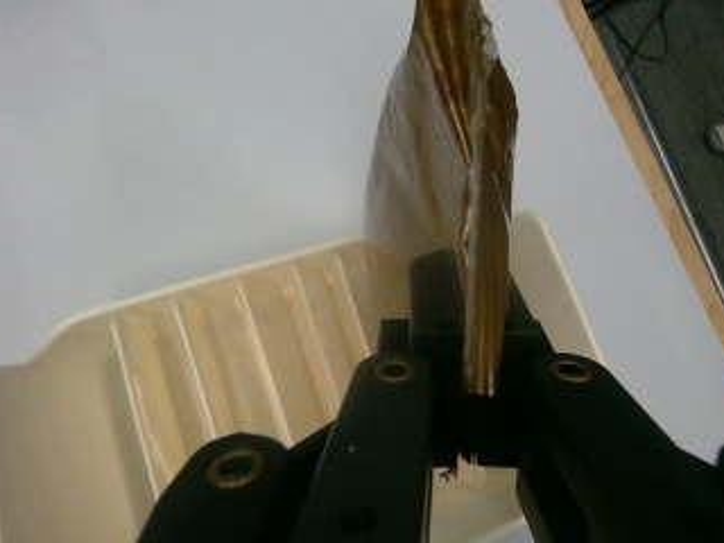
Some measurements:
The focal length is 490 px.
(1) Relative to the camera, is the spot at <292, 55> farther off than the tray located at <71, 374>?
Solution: Yes
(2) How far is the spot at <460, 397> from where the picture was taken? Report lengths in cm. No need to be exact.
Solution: About 8 cm
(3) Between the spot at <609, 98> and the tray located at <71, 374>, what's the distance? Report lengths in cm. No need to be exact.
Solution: About 41 cm
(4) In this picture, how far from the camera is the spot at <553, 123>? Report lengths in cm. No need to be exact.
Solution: About 35 cm
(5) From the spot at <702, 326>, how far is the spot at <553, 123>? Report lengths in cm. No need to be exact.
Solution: About 18 cm
